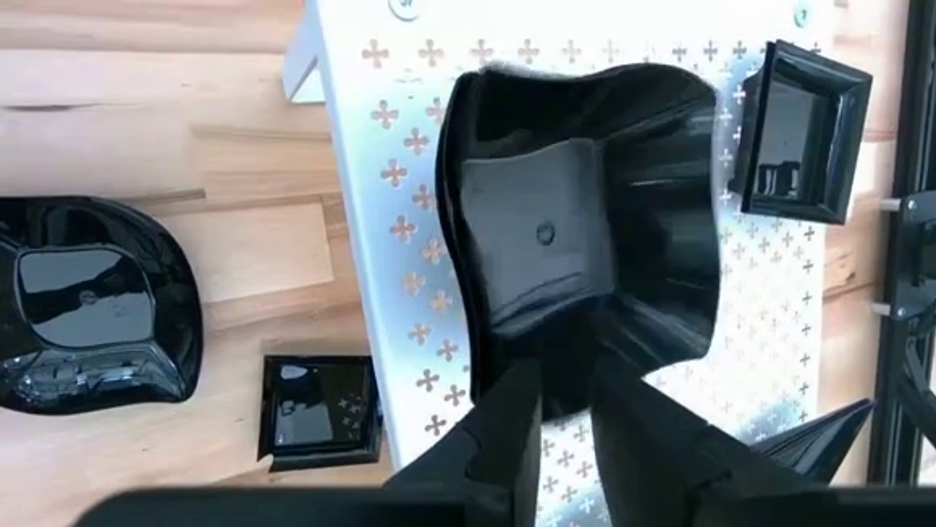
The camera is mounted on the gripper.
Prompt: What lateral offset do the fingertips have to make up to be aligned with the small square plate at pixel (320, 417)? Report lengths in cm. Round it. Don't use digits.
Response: twelve centimetres left

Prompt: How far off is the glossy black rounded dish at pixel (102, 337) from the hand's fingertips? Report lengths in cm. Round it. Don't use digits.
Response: twenty-three centimetres

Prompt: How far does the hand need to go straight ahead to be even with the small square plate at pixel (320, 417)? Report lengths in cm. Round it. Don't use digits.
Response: fourteen centimetres

